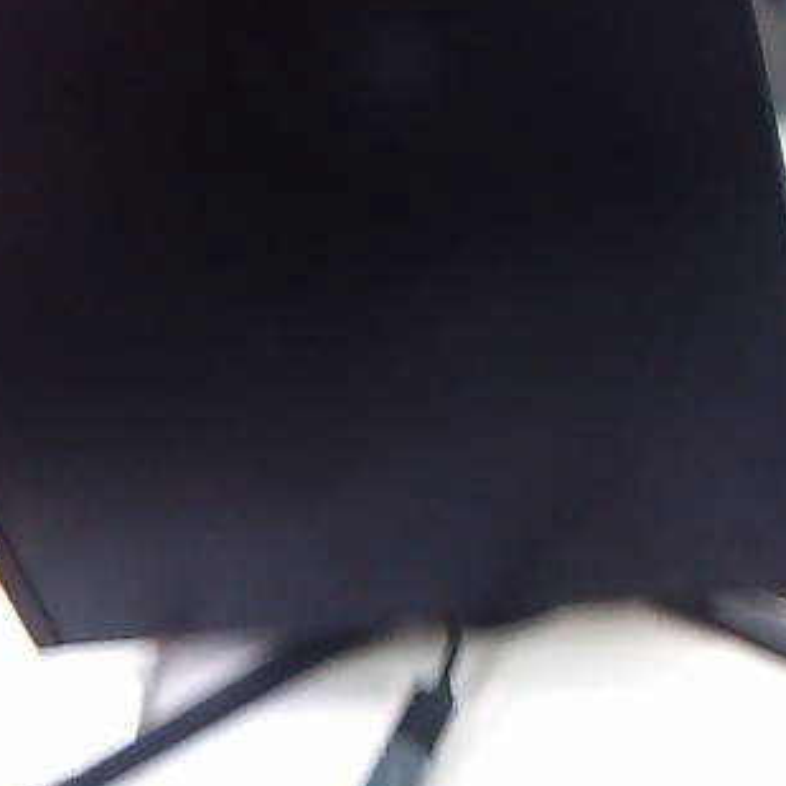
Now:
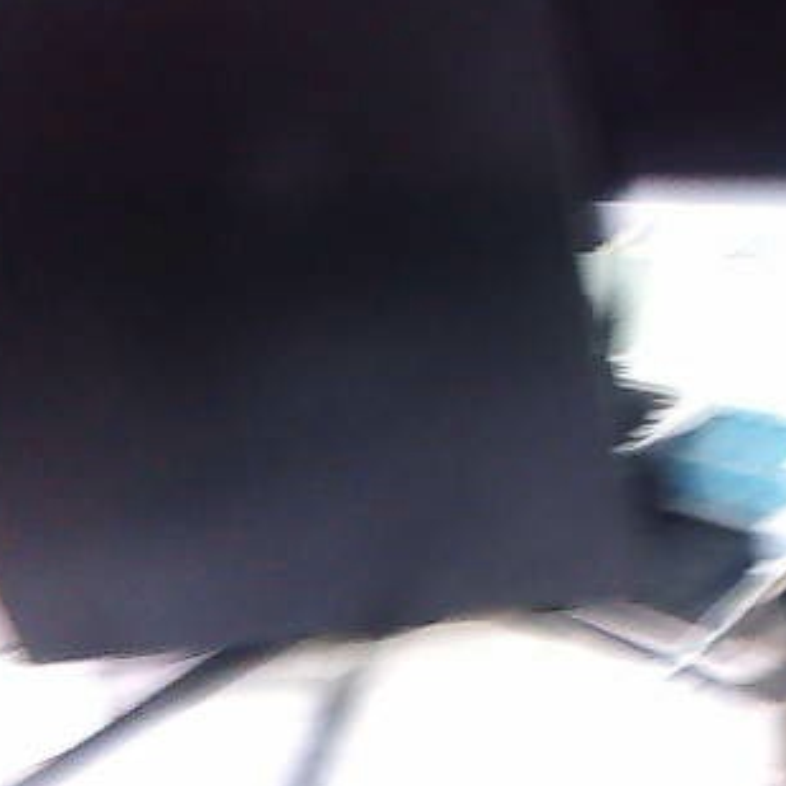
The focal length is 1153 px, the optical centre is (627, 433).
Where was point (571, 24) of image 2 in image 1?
out of view
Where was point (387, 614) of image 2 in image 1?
[501, 600]
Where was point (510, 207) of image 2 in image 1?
out of view
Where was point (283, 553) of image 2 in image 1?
[362, 514]
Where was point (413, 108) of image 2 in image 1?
out of view
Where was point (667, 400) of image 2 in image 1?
out of view
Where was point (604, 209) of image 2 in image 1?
out of view
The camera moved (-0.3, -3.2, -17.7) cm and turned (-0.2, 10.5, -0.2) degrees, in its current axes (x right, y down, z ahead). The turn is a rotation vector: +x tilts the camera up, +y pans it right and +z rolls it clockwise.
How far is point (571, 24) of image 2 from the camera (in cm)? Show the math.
In image 1: out of view, so can't triangulate
Estimated depth ~ 45.2 cm
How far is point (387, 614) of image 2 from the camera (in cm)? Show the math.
In image 1: (501, 600)
Lens distortion: small
Without the rotation = (501, 600) rotated by (0.2, -10.5, 0.2) degrees = (280, 601)
Parallax in x = 280 - 387 = -107 px
Pixels from centre = 280 - 627 = -347 px
Depth = (focal length * move right - pixels from centre * move ahead) / parallax = (1153 * (-0.3) - (-347) * (-17.7)) / (-107) = (-345.9 - 6141.9) / (-107) = -6487.8 / (-107) = 60.6 cm
